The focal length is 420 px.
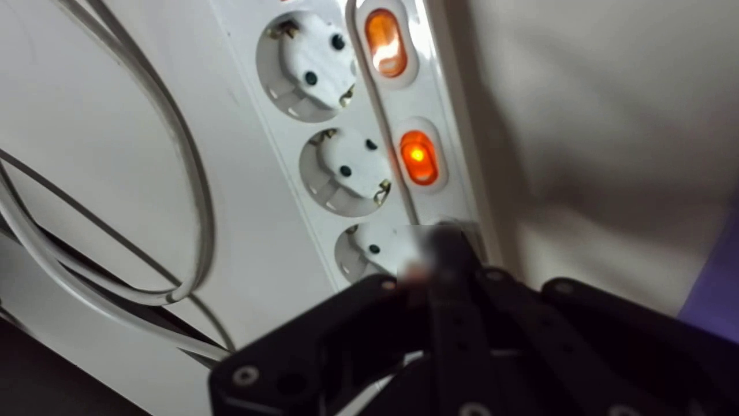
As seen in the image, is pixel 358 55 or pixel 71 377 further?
pixel 71 377

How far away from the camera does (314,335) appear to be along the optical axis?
98mm

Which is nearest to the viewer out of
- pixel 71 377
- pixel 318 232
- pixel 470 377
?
pixel 470 377

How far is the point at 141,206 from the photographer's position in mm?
273

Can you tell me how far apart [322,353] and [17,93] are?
10.94 inches

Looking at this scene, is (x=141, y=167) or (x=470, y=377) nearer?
(x=470, y=377)

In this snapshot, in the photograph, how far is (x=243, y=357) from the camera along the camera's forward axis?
0.09 meters

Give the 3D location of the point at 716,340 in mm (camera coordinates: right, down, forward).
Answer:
(81, 30, 99)

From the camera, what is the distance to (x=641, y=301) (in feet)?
0.66

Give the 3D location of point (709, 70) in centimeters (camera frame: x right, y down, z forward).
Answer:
(11.9, -4.9, 15.0)

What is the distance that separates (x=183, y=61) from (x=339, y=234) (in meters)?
0.12

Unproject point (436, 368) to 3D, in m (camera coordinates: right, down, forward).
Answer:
(0.012, 0.030, 0.081)

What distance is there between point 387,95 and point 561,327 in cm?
9.7

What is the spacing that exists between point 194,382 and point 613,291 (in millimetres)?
325

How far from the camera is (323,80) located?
0.548 ft

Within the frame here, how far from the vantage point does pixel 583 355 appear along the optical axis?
8.7cm

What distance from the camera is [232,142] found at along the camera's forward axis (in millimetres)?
227

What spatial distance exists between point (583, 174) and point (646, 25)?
59 mm

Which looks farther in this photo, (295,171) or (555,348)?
(295,171)

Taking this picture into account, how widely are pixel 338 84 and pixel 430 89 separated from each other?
3.9cm

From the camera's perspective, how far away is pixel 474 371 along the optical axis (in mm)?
79

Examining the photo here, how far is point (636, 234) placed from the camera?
186 mm

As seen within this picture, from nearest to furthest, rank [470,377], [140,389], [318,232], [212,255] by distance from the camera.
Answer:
[470,377], [318,232], [212,255], [140,389]
